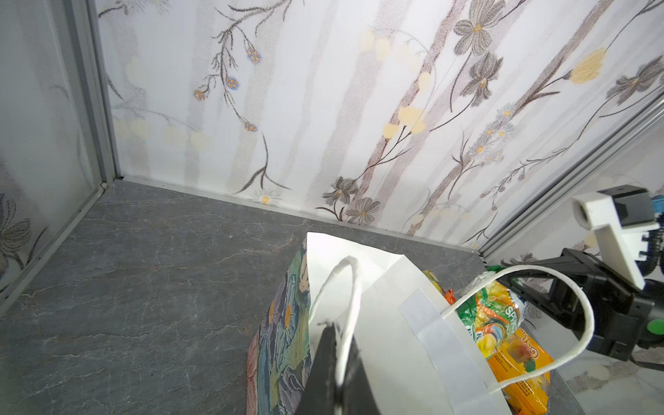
How far away from the viewer does pixel x=273, y=386 sit (centimeters)? A rough figure will do.

19 cm.

What's the depth to pixel x=289, y=380 (centimeters)? A rough figure will do.

16 cm.

camera-to-pixel x=224, y=150 minus camera-to-pixel x=309, y=354 (centimeters)? A rough figure will do.

37 cm.

Estimate the distance from the camera to pixel x=123, y=287. [centimeters] A rough figure will do.

35 cm.

Could you estimate how far pixel x=125, y=151 is from the camera (centimeters)? A rough figure will do.

47 cm.

